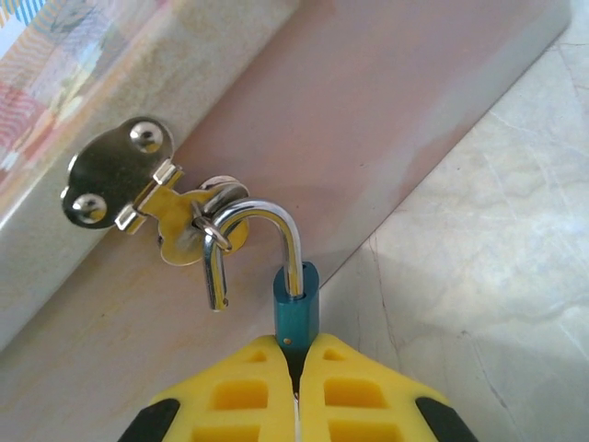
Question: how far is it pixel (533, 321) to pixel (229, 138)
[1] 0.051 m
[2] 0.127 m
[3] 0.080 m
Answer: 3

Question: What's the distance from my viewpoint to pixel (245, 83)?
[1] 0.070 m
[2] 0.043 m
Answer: 1

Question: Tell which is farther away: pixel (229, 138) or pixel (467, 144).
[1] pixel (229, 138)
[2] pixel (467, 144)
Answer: 2

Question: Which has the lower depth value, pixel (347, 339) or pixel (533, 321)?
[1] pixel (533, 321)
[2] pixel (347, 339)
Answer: 1

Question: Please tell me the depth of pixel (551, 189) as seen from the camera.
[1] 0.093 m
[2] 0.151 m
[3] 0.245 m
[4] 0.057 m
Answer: 1

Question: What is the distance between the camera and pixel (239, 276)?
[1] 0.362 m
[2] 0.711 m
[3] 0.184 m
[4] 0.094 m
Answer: 4

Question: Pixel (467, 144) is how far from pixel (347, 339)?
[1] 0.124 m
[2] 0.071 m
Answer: 2

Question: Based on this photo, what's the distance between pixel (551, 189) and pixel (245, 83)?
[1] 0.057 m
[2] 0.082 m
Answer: 2

